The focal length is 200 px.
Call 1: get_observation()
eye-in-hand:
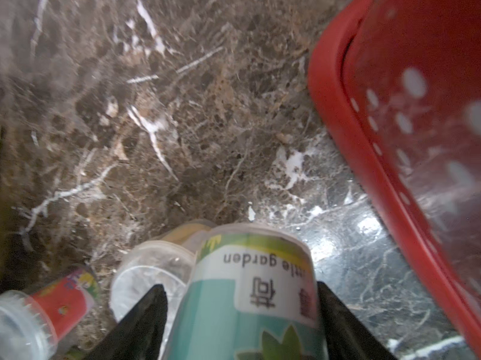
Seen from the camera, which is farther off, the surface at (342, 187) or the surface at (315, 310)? The surface at (342, 187) is further.
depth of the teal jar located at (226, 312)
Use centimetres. About 6.1 cm.
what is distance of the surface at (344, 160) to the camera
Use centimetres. About 13.5 cm.
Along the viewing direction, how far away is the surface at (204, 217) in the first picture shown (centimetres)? About 17.3 cm.
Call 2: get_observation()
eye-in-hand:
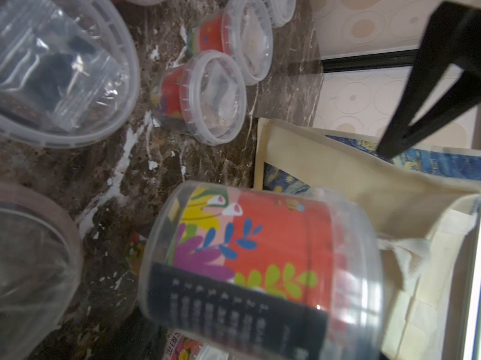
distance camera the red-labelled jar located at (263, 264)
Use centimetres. About 5.9 cm from the camera.
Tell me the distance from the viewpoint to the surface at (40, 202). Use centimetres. 8.5 cm, roughly.
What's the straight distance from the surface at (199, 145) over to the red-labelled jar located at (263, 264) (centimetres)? About 20.1 cm, straight-line.
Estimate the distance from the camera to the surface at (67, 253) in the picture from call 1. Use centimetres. Roughly 23.5 cm.
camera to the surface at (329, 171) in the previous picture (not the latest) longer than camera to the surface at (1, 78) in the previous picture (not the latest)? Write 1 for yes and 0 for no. 0
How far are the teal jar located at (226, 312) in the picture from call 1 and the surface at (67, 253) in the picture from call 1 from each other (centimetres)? I'd say 26.8 cm.
